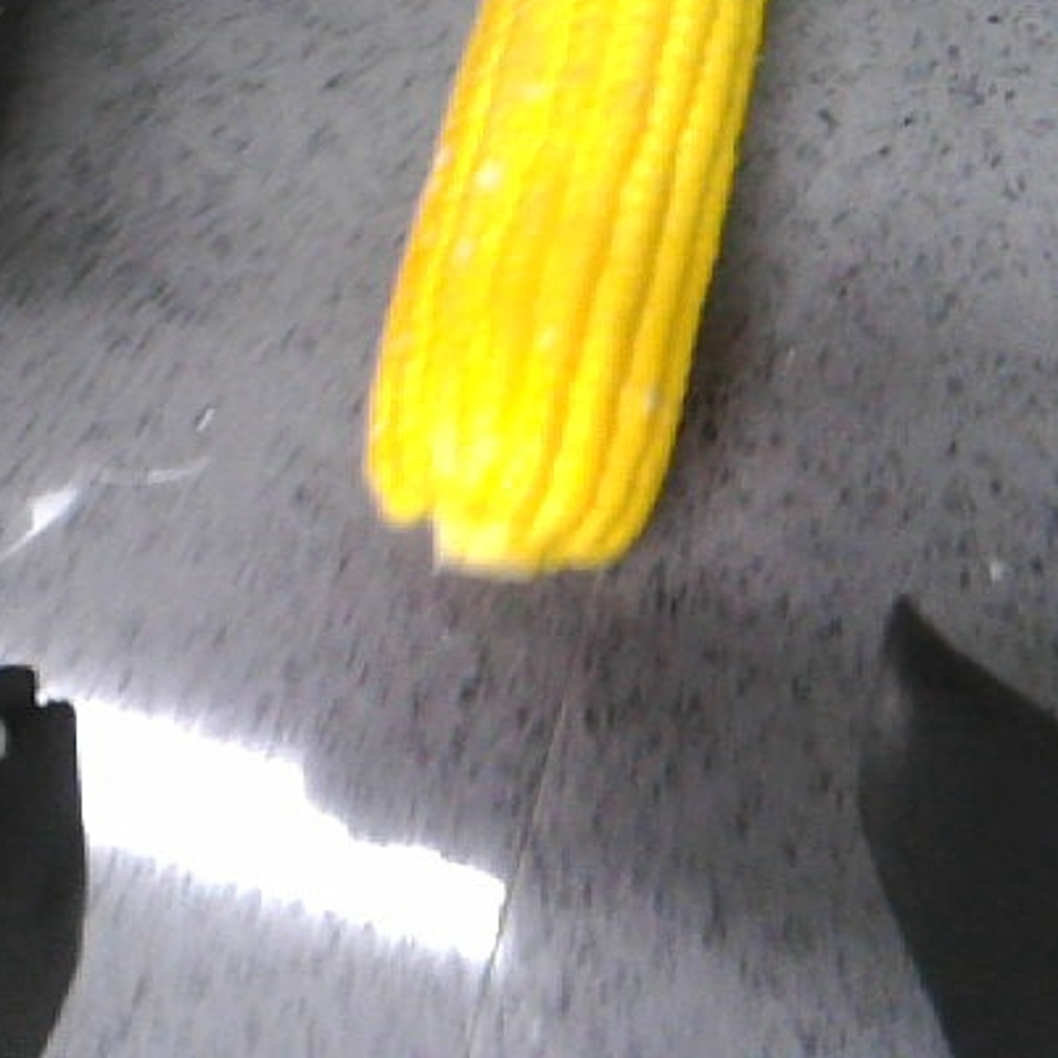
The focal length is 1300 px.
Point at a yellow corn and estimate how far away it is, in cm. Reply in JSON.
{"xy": [558, 267], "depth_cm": 20.2}
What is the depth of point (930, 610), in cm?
23.2
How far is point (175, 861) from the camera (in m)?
0.23
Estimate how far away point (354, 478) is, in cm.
24.4
